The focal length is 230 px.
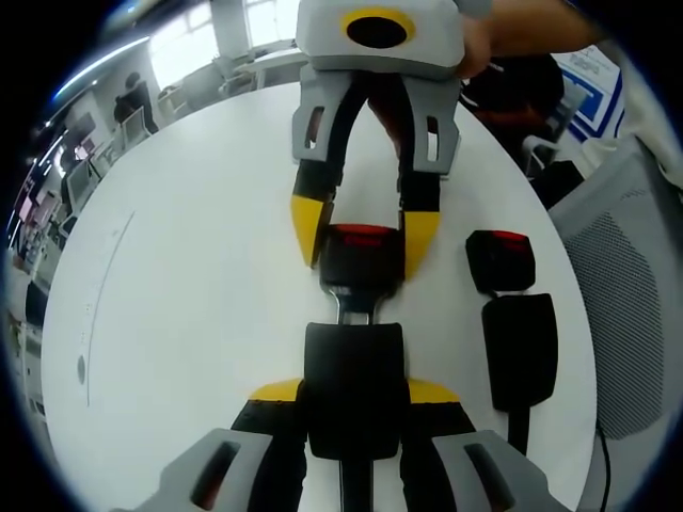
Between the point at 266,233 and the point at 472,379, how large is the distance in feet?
0.625

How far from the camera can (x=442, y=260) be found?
0.162 m

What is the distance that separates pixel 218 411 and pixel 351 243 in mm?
145

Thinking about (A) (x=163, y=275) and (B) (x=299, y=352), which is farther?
(A) (x=163, y=275)

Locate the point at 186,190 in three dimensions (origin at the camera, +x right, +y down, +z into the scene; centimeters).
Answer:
(-20.7, -10.1, 21.7)

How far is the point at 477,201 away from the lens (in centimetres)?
19.4

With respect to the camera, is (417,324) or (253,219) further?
(253,219)

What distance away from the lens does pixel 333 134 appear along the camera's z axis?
118 millimetres

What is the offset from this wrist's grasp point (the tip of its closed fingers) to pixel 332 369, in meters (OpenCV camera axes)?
(-0.012, -0.013, -0.019)

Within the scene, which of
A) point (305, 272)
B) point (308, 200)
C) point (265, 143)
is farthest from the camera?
point (265, 143)

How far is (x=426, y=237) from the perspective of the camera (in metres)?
0.129

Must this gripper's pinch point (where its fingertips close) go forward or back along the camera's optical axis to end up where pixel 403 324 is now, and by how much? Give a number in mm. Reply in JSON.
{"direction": "forward", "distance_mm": 25}

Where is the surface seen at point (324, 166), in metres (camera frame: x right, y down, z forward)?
(-0.015, -0.062, 0.124)

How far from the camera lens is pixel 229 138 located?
0.272 m

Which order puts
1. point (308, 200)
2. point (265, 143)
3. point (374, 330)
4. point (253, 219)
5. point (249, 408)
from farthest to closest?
point (265, 143)
point (253, 219)
point (308, 200)
point (374, 330)
point (249, 408)

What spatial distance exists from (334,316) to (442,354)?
2.95 inches

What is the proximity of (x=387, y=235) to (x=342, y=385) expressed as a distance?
3.63 inches

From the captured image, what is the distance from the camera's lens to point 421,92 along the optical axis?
0.092 meters

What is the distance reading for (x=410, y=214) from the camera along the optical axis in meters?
0.124

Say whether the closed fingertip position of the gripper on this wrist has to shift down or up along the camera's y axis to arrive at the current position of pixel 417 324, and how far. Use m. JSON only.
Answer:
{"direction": "up", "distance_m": 0.023}

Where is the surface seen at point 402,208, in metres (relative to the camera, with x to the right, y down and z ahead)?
(0.031, -0.036, 0.125)

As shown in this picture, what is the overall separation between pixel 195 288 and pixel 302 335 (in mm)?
101

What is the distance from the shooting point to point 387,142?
24.0cm

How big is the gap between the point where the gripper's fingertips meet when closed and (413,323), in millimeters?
51

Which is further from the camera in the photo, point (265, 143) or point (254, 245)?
point (265, 143)

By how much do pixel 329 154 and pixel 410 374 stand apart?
0.142 m

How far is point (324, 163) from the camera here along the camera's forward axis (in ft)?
0.405
